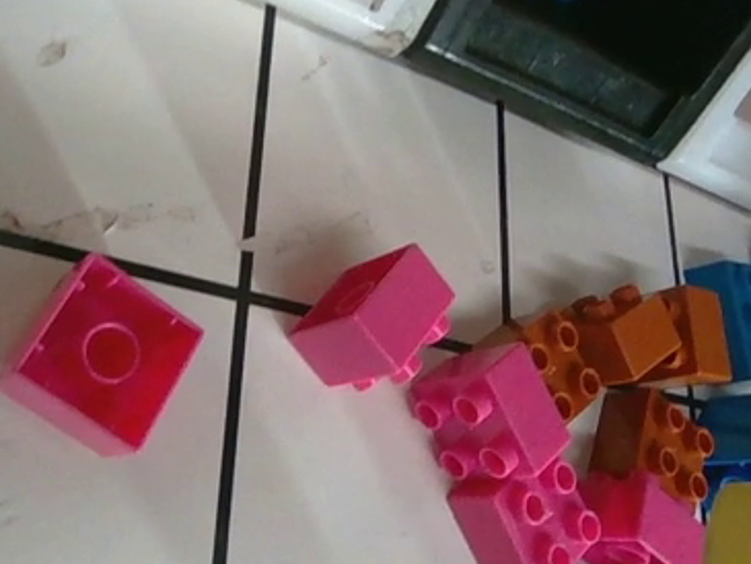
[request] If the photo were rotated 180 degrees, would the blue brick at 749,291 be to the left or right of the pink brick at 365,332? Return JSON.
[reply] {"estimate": "left"}
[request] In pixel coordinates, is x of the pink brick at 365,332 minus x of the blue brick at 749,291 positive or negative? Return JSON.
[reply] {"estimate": "negative"}
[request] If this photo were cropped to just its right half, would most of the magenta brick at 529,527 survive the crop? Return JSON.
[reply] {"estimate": "yes"}
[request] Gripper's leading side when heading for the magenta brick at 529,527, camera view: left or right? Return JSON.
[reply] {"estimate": "right"}
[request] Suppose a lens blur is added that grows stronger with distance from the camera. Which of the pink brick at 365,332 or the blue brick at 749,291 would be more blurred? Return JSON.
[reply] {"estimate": "the blue brick"}
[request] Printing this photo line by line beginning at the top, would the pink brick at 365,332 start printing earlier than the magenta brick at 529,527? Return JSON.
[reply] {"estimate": "yes"}
